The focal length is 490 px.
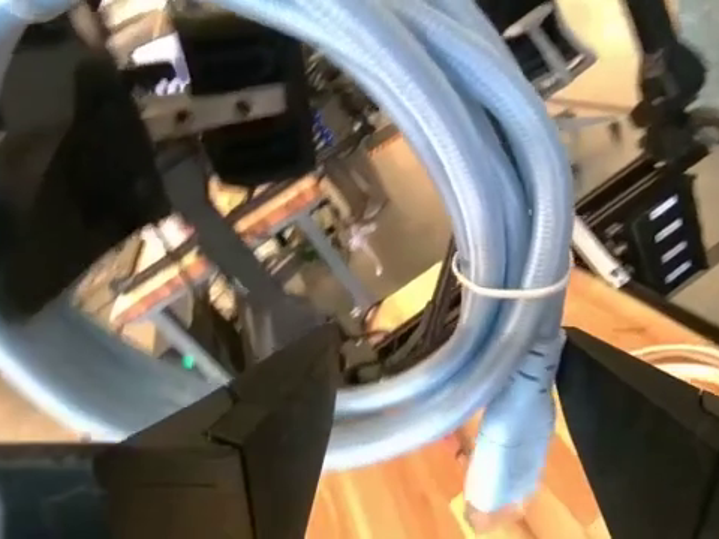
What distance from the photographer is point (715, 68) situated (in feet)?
6.950

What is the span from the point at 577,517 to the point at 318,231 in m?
1.383

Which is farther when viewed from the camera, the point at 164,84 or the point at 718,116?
the point at 718,116

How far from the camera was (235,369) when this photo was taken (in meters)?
2.021

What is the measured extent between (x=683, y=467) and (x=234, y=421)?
6.0cm

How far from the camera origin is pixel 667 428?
63 mm

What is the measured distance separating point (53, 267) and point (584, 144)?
2953 mm

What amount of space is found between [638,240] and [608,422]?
73.4cm

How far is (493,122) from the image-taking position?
90 millimetres

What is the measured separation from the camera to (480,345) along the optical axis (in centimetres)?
10.1

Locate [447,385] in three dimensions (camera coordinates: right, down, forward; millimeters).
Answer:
(19, 26, 105)

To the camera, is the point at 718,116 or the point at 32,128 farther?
the point at 718,116

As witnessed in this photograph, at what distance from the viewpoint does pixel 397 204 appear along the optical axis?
10.416 feet

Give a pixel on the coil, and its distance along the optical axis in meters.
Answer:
(510, 180), 0.093 meters

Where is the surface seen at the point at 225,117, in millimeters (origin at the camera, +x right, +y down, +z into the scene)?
(-47, -54, 178)

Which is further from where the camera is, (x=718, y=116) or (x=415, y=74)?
(x=718, y=116)

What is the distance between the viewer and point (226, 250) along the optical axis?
0.569m

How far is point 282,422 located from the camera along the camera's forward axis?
0.234 feet
